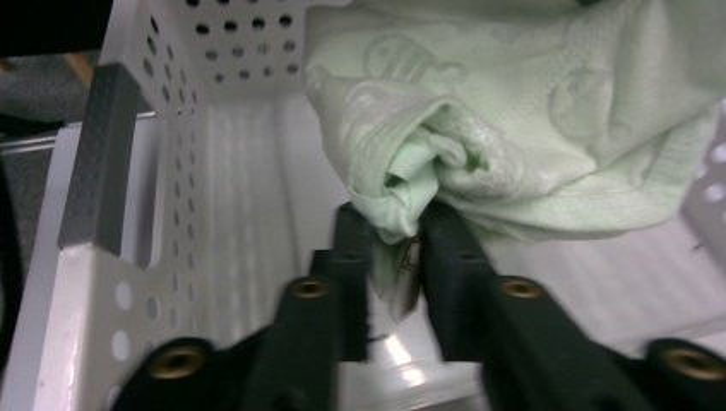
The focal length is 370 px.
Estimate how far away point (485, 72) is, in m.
0.097
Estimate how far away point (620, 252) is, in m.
0.199
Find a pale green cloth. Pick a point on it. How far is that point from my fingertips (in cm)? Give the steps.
Where the fingertips would meet: pixel (391, 226), depth ≈ 11.2 cm
Pale green cloth: pixel (514, 110), depth ≈ 9.4 cm
Forward = object depth - fingertip depth = 9.4 - 11.2 = -1.8 cm
Right of the fingertips ≈ 3.0 cm
Down from the fingertips ≈ -3.1 cm
Total distance = √(forward² + right² + down²) = √((-1.8)² + 3.0² + (-3.1)²) = 4.7 cm
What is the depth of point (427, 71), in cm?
10.0
